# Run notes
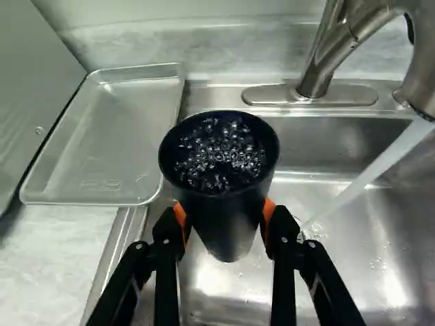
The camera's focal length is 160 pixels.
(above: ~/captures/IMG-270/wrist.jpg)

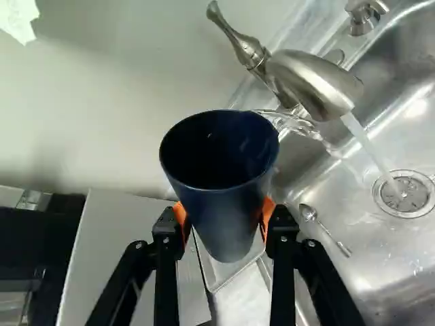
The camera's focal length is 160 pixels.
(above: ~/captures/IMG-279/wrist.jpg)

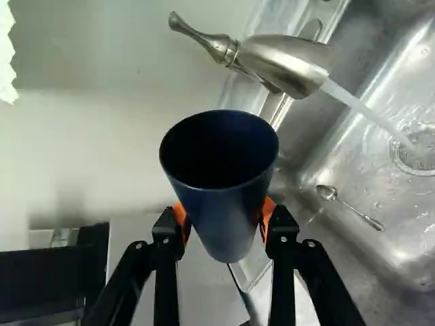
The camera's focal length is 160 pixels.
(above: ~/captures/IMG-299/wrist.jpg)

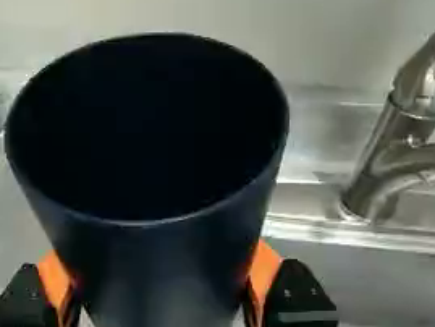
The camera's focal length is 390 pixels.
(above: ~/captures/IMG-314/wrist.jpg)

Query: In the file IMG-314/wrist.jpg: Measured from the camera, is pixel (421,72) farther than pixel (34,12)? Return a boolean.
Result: false
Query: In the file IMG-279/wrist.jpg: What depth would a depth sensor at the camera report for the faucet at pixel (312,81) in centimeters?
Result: 16.4 cm
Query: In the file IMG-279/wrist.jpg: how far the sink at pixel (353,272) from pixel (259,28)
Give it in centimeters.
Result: 63.2 cm
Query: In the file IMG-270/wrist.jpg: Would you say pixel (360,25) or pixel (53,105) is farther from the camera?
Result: pixel (53,105)
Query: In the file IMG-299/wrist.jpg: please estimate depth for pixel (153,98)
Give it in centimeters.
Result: 39.6 cm
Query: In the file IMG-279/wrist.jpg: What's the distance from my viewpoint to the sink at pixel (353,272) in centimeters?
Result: 40.0 cm
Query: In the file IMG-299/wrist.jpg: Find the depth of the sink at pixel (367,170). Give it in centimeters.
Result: 41.9 cm
